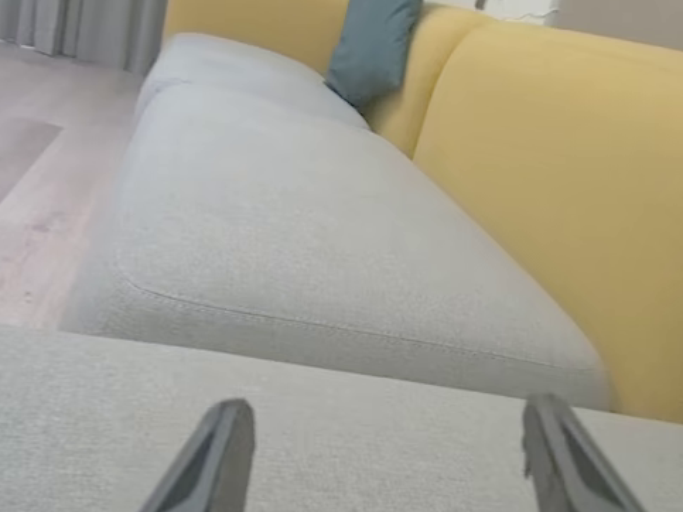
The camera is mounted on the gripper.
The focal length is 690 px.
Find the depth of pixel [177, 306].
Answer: 60.8 centimeters
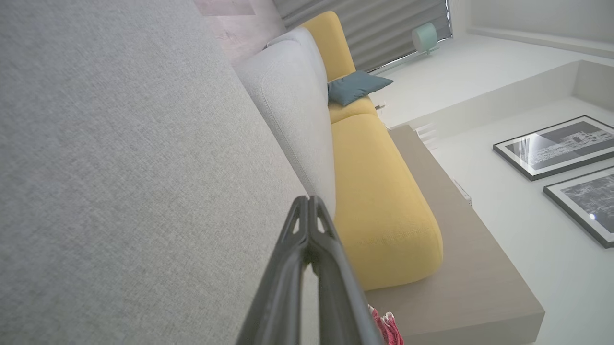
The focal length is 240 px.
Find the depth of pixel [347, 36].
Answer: 326.4 centimeters
